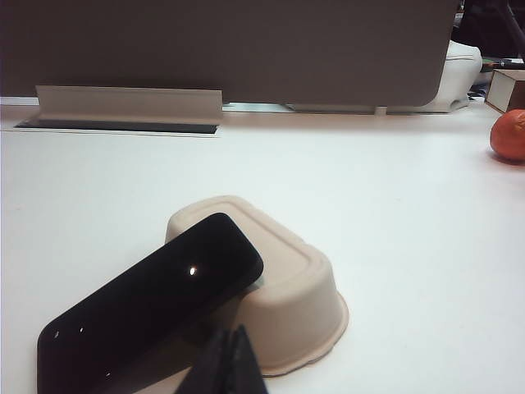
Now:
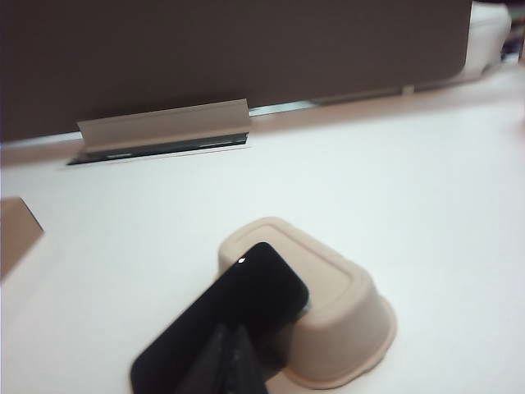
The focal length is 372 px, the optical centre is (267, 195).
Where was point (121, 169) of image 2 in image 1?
[75, 139]
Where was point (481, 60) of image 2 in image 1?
[452, 93]
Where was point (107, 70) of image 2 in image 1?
[79, 35]
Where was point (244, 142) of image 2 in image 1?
[212, 132]
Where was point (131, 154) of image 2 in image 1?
[89, 127]
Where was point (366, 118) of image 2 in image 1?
[338, 129]
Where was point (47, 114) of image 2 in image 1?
[4, 72]
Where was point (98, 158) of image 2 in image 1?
[51, 126]
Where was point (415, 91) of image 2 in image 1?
[387, 113]
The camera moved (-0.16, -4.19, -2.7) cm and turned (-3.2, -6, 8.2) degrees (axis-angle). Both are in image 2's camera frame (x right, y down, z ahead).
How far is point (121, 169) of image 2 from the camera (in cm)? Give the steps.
In image 1: (75, 139)
Lens distortion: small
Without the rotation = (75, 139) rotated by (3.2, 6, -8.2) degrees = (114, 145)
Disparity in y = 145 - 169 = -24 px
Pixels from centre = 145 - 195 = -50 px
Depth = (focal length × move down - pixels from centre × move ahead) / disparity = (372 × (-4.19) - (-50) × (-2.7)) / (-24) = (-1558.68 - 135) / (-24) = -1693.68 / (-24) = 70.6 cm
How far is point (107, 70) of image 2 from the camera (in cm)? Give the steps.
In image 1: (79, 35)
Lens distortion: small
Without the rotation = (79, 35) rotated by (3.2, 6, -8.2) degrees = (100, 44)
Disparity in y = 44 - 70 = -26 px
Pixels from centre = 44 - 195 = -151 px
Depth = (focal length × move down - pixels from centre × move ahead) / disparity = (372 × (-4.19) - (-151) × (-2.7)) / (-26) = (-1558.68 - 407.7) / (-26) = -1966.38 / (-26) = 75.6 cm
